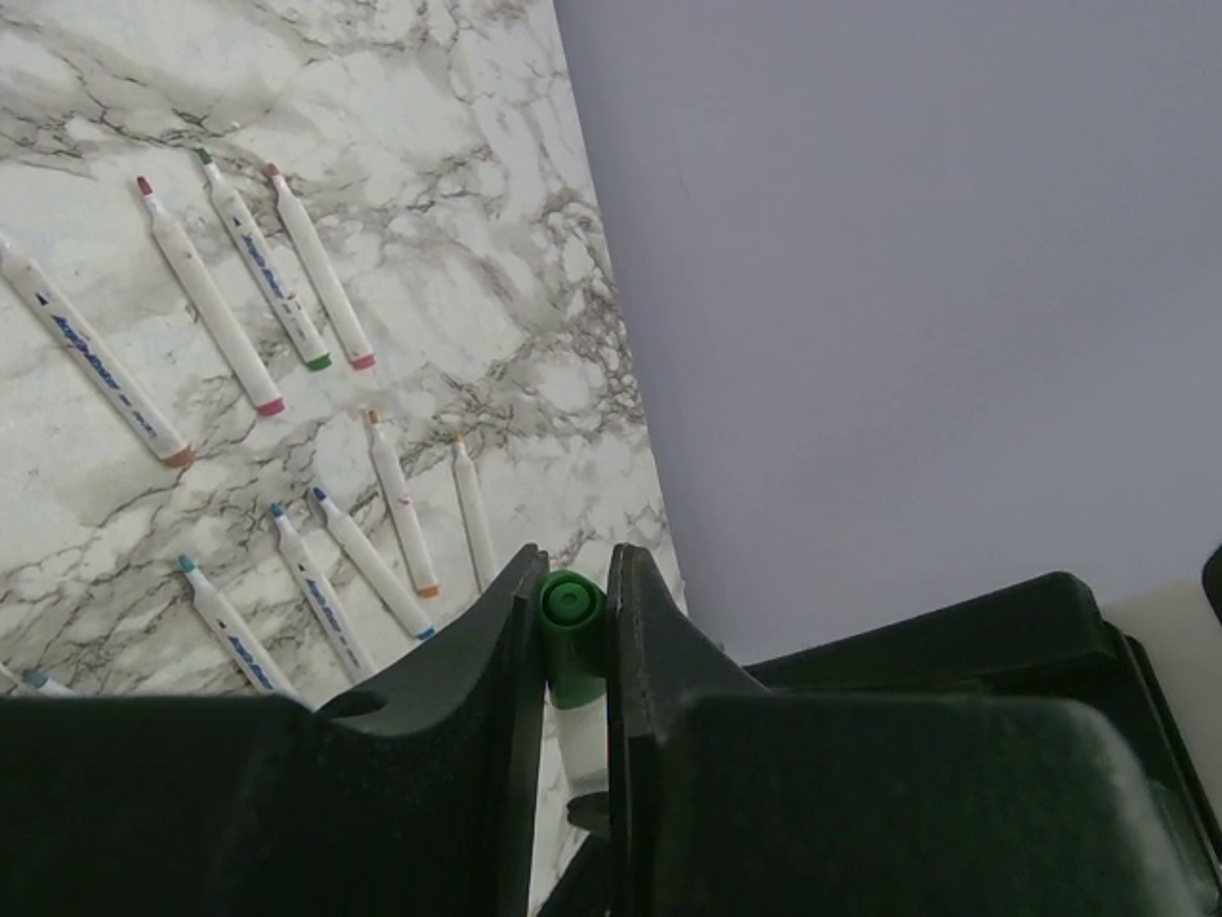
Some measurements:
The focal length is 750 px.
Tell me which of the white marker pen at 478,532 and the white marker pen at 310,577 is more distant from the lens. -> It would be the white marker pen at 478,532.
